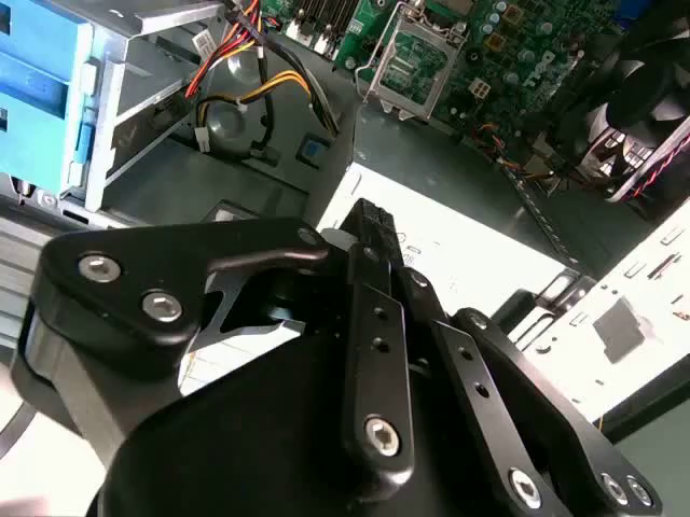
Okay, the spot at column 218, row 407 versus the spot at column 684, row 96: which one's closer to the camera?
=> The spot at column 218, row 407
How far off is the spot at column 495, row 417 from whoever took this picture?
=> Approximately 7.7 cm
Let me know the depth of the spot at column 609, row 243.
=> Approximately 22.8 cm
